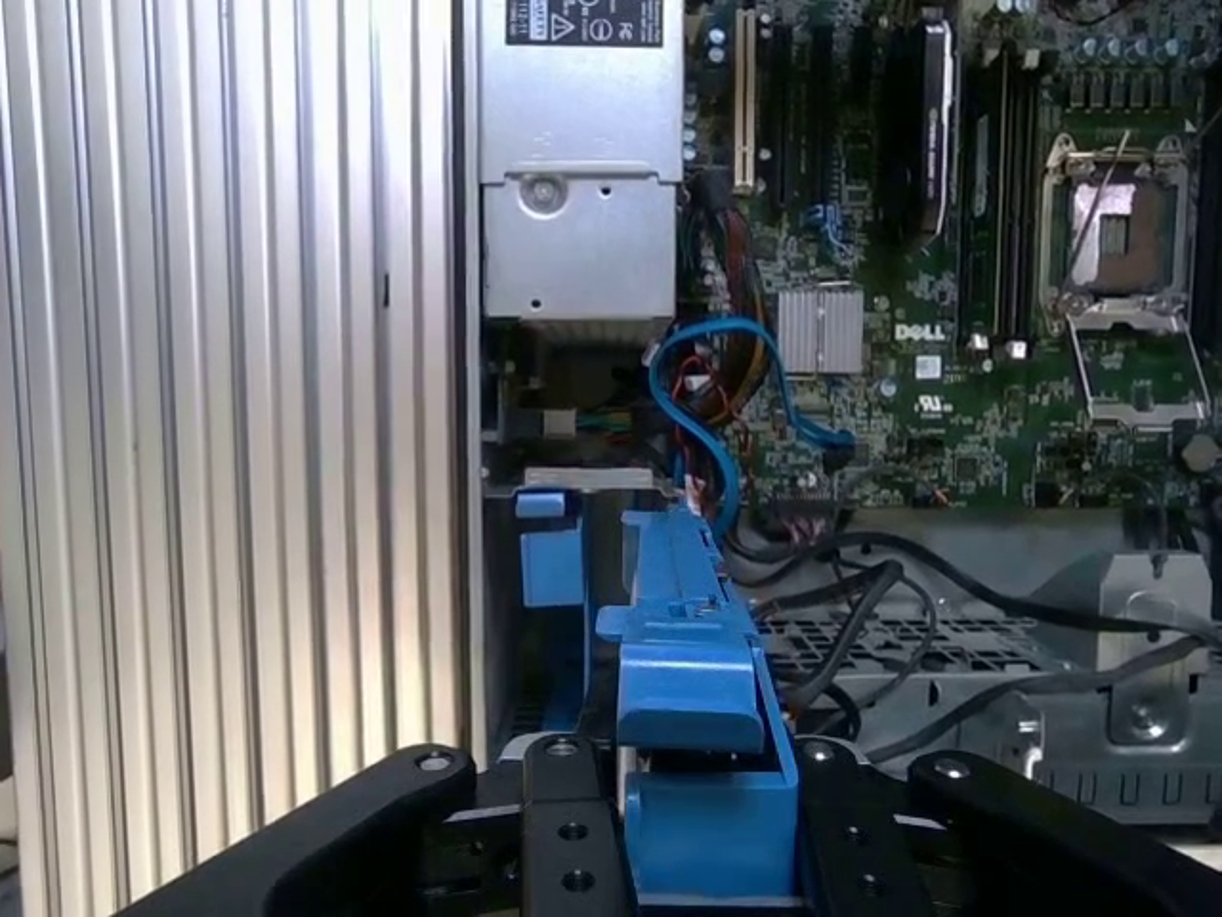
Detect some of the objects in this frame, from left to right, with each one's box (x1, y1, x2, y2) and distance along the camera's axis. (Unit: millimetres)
- corrugated metal panel: [0, 0, 466, 917], 409 mm
- silver power supply: [479, 0, 684, 342], 242 mm
- green computer motherboard: [685, 0, 1222, 506], 396 mm
- black cable: [724, 529, 810, 588], 394 mm
- black cable: [752, 565, 880, 621], 410 mm
- black cable: [787, 560, 903, 716], 241 mm
- black cable: [796, 684, 863, 741], 327 mm
- black cable: [867, 636, 1203, 764], 297 mm
- CPU socket: [1039, 134, 1211, 432], 392 mm

